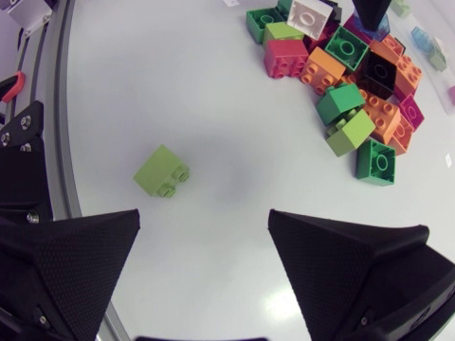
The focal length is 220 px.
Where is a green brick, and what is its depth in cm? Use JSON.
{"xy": [163, 170], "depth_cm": 14.0}
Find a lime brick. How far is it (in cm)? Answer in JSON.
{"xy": [351, 131], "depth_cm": 13.3}
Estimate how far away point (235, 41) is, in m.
0.193
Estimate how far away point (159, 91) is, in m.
0.189
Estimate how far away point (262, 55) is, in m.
0.187
